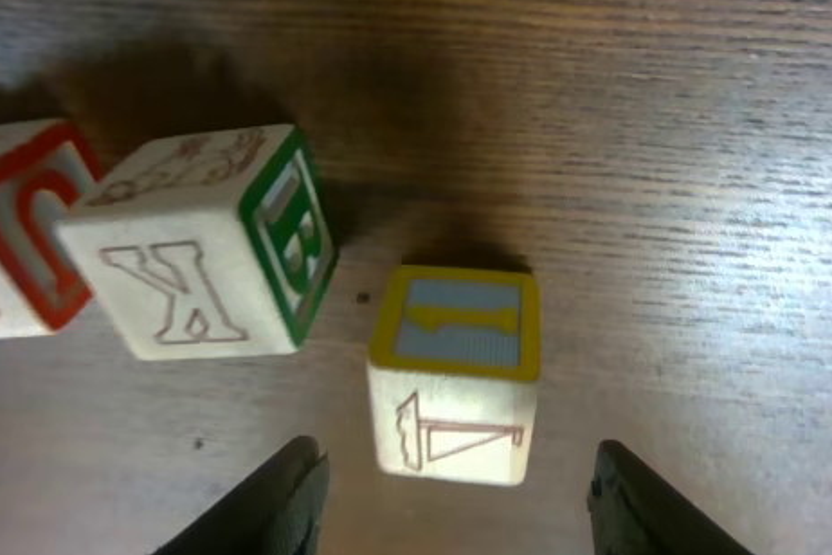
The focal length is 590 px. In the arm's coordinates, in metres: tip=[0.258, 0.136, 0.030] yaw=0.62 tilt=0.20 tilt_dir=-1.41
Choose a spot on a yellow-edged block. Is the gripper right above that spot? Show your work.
Yellow-edged block: at (452, 359)
Where the gripper would land: (459, 415)
Gap right in the image: about -0.002 m
Gap up in the image: about 0.010 m
Image right, in the arm's axes = (cos(yaw), sin(yaw)) = (cos(0.62), sin(0.62)) = (0.814, 0.581)
Image up, in the arm's axes = (-sin(yaw), cos(yaw)) = (-0.581, 0.814)
Move = gap right * image right + gap up * image up = -0.002 * (0.814, 0.581) + 0.010 * (-0.581, 0.814) = (-0.007, 0.007) m
Target = tip + move = (0.258, 0.136) + (-0.007, 0.007) = (0.251, 0.143) m
Distance to move = sqrt((-0.007)^2 + 0.007^2) = 0.010 m
Lined up (within 0.02 m)? 0.010 < 0.02, so yes
